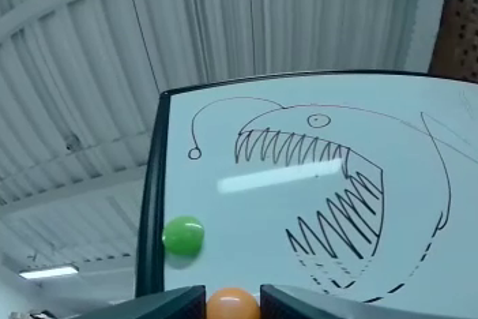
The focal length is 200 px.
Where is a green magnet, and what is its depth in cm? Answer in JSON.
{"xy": [185, 237], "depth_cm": 13.4}
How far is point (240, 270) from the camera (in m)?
0.123
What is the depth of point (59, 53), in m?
1.028
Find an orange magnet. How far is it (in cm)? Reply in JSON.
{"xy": [234, 315], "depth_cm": 9.8}
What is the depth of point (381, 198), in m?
0.146
